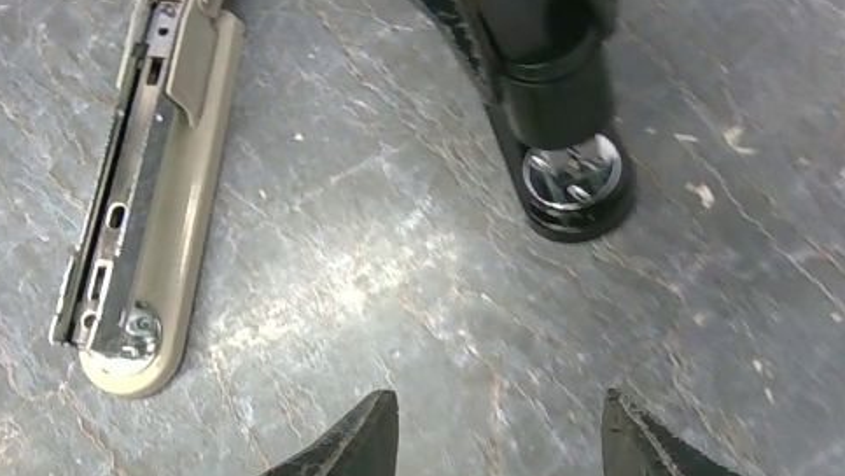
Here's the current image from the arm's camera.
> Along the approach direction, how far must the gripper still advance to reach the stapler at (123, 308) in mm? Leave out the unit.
75
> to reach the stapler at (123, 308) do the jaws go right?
no
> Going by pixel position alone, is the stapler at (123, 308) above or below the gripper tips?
above
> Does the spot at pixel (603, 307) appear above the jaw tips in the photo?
yes
